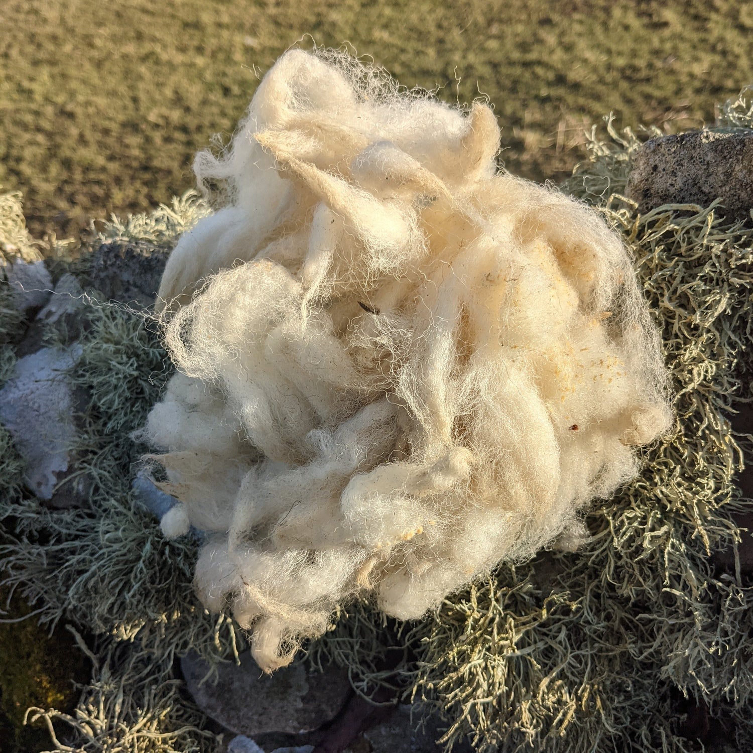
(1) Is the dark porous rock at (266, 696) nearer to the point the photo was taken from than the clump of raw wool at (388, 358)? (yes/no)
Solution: no
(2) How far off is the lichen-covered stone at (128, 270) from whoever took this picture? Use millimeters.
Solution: 386
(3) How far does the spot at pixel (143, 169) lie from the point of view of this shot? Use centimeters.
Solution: 51.5
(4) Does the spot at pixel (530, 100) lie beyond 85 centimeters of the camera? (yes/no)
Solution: no
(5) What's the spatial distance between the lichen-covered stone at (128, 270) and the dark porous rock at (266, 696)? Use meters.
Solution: 0.215
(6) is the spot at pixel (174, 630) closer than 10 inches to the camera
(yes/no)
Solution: no
